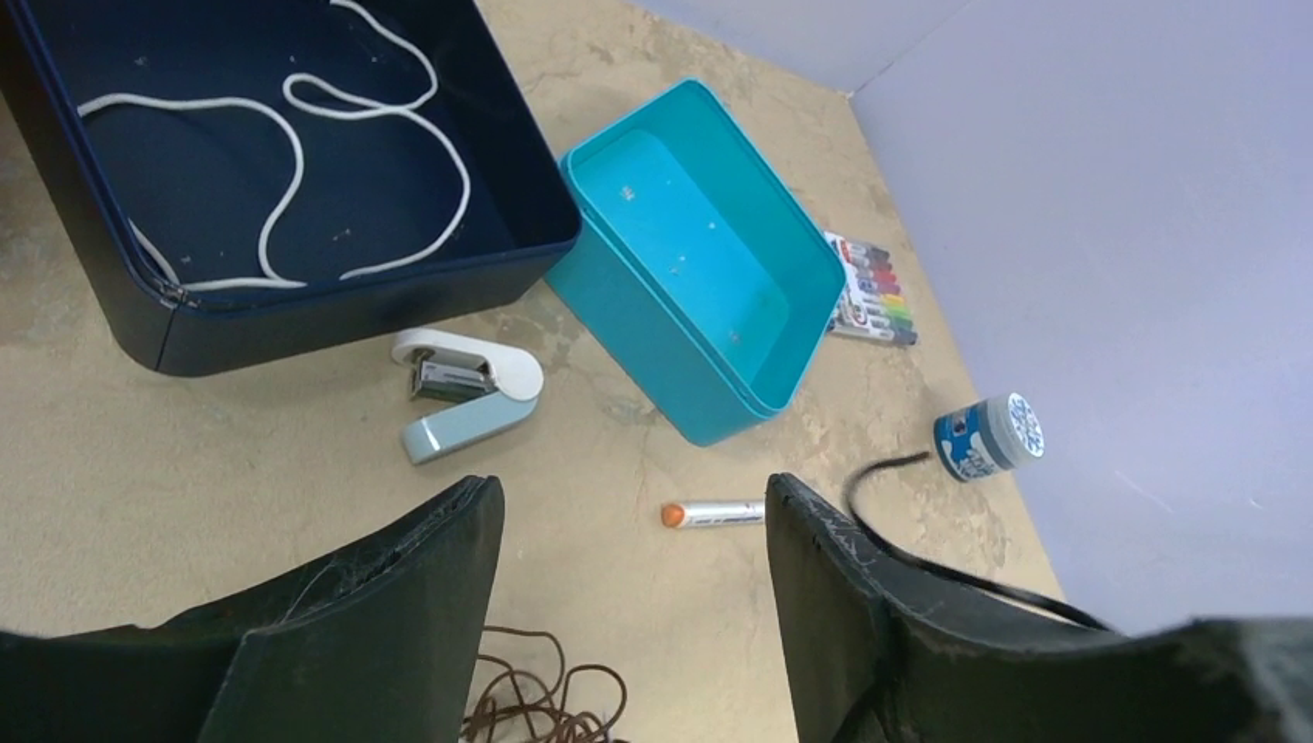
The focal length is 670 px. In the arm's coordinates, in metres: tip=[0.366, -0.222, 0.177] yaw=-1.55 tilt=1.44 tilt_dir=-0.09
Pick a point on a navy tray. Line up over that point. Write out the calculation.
Navy tray: at (189, 171)
Spot straight below the gripper: (383, 619)
Gap right in the image ~ -0.120 m
Gap up in the image ~ 0.158 m
Image right, in the arm's axes = (cos(yaw), sin(yaw)) = (cos(-1.55), sin(-1.55)) = (0.021, -1.000)
Image up, in the arm's axes = (-sin(yaw), cos(yaw)) = (1.000, 0.021)
Move = gap right * image right + gap up * image up = -0.120 * (0.021, -1.000) + 0.158 * (1.000, 0.021) = (0.155, 0.123) m
Target = tip + move = (0.366, -0.222) + (0.155, 0.123) = (0.521, -0.099) m
Distance to move = sqrt(0.155**2 + 0.123**2) = 0.198 m
Lined up before the move (within 0.02 m)? 0.198 >= 0.02, so no
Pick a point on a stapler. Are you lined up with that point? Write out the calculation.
Stapler: at (471, 372)
Spot straight below the gripper: (383, 619)
Gap right in the image ~ 0.007 m
Gap up in the image ~ 0.103 m
Image right, in the arm's axes = (cos(yaw), sin(yaw)) = (cos(-1.55), sin(-1.55)) = (0.021, -1.000)
Image up, in the arm's axes = (-sin(yaw), cos(yaw)) = (1.000, 0.021)
Move = gap right * image right + gap up * image up = 0.007 * (0.021, -1.000) + 0.103 * (1.000, 0.021) = (0.103, -0.005) m
Target = tip + move = (0.366, -0.222) + (0.103, -0.005) = (0.469, -0.227) m
Distance to move = sqrt(0.103**2 + (-0.005)**2) = 0.103 m
Lined up (within 0.02 m)? 0.103 >= 0.02, so no
